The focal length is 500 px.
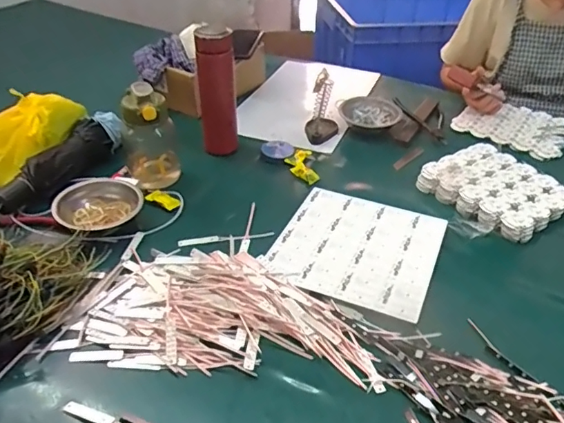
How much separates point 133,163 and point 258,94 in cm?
38.8

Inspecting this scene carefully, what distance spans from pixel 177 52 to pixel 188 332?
0.680 meters

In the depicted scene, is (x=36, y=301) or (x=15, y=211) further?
(x=15, y=211)

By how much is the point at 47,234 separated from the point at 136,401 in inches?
12.84

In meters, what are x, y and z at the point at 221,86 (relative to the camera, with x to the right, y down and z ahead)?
(-0.105, -0.219, 0.881)

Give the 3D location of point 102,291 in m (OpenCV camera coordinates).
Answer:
(-0.234, 0.105, 0.659)

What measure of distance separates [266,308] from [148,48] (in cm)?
70.5

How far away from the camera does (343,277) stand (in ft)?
2.229

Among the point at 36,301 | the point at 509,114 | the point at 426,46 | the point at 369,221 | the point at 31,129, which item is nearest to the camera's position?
the point at 36,301

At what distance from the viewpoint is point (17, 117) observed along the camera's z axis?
2.808 feet

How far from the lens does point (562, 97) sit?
1.114m

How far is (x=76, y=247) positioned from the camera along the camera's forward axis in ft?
2.319

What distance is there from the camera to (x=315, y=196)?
0.835m

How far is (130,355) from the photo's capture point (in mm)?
583

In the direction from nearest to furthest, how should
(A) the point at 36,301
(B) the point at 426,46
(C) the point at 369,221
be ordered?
(A) the point at 36,301
(C) the point at 369,221
(B) the point at 426,46

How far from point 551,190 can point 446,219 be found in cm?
19.1

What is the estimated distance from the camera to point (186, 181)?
0.886 metres

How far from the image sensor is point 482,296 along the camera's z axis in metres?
0.658

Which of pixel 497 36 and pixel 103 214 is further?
pixel 497 36

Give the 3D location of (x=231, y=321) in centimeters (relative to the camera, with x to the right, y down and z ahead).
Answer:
(-6.2, 13.6, 62.0)

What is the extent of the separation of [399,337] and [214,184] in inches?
16.73

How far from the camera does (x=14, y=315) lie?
585 mm

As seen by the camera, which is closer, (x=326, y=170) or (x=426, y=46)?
(x=326, y=170)
